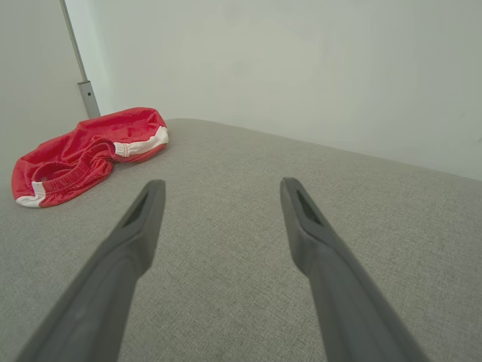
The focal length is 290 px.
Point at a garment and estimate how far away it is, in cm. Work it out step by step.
Location: (85, 154)
Edges: (13, 194), (160, 116)
Apparent size = √((160 − 13)² + (194 − 116)²) = 166 px
Real size ≈ 25.3 cm
Distance from the camera = focal length × real size / apparent size = 290 × 25.3 / 166 = 44.2 cm
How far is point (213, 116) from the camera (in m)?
0.812
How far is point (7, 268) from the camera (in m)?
0.290
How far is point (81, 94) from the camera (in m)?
1.081
